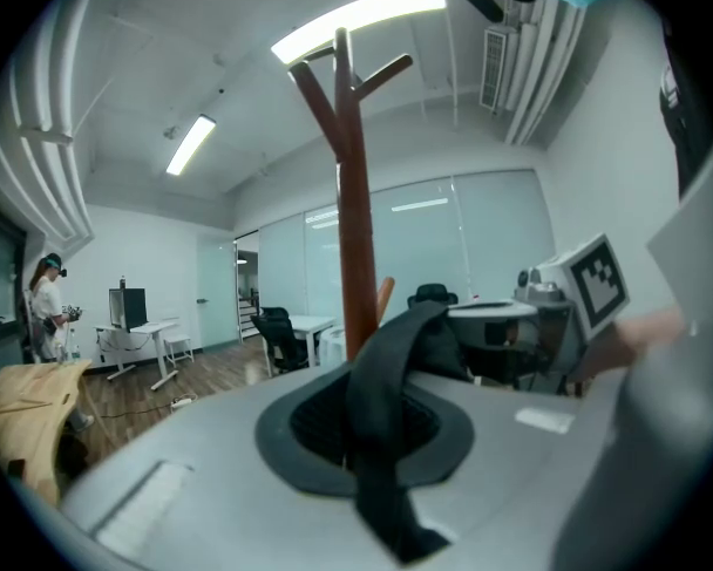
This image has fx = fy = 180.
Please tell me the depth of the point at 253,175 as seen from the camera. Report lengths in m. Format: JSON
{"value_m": 3.055}

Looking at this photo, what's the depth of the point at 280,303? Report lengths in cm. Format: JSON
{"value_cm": 295.9}

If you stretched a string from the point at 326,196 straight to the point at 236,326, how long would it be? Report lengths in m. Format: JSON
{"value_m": 3.557}

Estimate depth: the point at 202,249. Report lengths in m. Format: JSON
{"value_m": 2.954}

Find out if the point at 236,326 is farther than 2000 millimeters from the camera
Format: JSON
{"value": true}

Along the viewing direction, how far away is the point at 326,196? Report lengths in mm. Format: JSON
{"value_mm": 2572}

